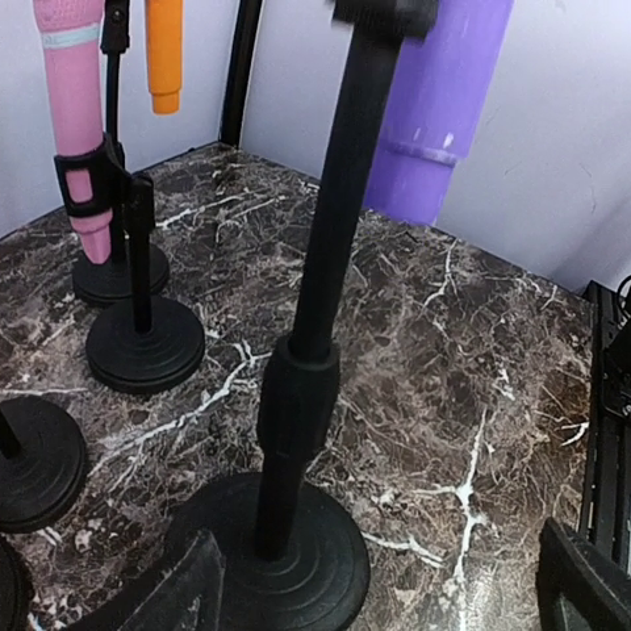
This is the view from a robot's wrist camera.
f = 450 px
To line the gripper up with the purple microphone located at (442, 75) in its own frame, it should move 1.6 cm to the right and 10.2 cm up.
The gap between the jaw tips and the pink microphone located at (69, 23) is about 27.3 cm.
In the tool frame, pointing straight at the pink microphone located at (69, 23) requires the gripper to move up.
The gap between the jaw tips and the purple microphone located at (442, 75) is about 11.9 cm.
